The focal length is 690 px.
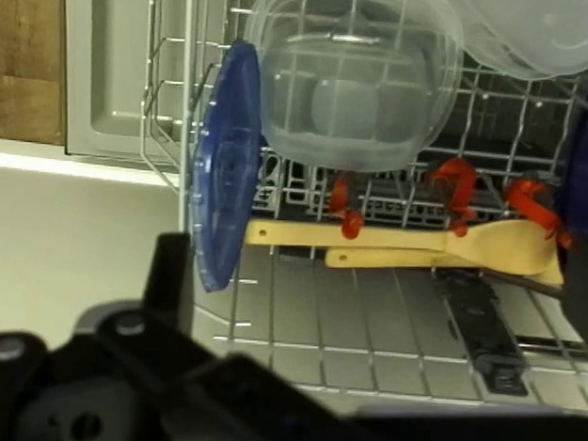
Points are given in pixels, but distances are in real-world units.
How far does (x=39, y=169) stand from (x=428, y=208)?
71.0 cm

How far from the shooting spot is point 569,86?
627 mm

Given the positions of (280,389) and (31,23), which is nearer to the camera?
(280,389)

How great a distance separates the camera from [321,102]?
538mm

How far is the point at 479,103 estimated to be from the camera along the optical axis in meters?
0.63

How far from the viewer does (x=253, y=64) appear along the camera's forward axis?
518mm

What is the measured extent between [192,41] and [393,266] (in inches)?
13.46

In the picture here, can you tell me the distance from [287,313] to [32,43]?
2.433 ft

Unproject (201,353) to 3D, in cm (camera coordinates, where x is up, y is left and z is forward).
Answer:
(-2.0, 1.4, 10.6)

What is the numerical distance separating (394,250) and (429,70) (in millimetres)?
206

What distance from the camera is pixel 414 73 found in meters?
0.52

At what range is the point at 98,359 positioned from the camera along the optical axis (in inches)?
4.39

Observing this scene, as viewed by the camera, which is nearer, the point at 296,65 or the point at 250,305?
the point at 296,65

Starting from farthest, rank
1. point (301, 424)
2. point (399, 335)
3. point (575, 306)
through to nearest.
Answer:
1. point (399, 335)
2. point (575, 306)
3. point (301, 424)

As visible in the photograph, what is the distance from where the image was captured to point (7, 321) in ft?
2.46

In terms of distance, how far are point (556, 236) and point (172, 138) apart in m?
0.57

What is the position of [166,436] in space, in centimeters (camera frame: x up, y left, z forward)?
(-3.2, 1.9, 10.3)

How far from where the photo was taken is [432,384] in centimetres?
55.7

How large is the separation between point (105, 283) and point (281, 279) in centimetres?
29.0

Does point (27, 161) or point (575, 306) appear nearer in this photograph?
point (575, 306)

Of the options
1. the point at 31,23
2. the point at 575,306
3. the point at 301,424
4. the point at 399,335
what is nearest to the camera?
the point at 301,424

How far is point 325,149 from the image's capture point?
56.7 centimetres

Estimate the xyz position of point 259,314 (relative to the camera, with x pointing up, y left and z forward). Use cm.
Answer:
(-8.1, 3.0, 59.6)
